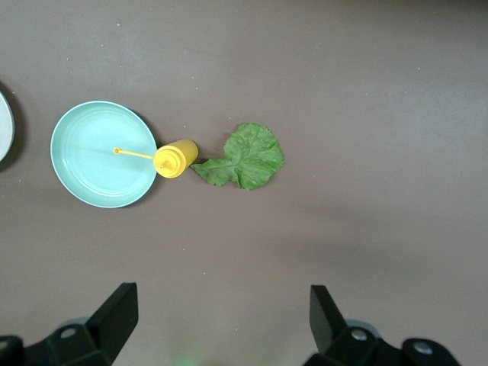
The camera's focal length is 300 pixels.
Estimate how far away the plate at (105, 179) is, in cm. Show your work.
Physical span ≈ 19.8 cm
Edge pixels: (101, 206), (105, 101)
Span in the image = √((105 - 101)² + (206 - 101)²) = 105 px
Distance from the camera = focal length × physical span / span in the image = 300 × 19.8 / 105 = 56.6 cm
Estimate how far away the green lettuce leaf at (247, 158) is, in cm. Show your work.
Physical span ≈ 14.2 cm
Edge pixels: (215, 185), (274, 137)
Span in the image = √((274 - 215)² + (185 - 137)²) = 76 px
Distance from the camera = focal length × physical span / span in the image = 300 × 14.2 / 76 = 56.1 cm
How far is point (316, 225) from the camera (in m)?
0.591
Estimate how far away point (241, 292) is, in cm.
62.5
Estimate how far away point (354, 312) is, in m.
0.632
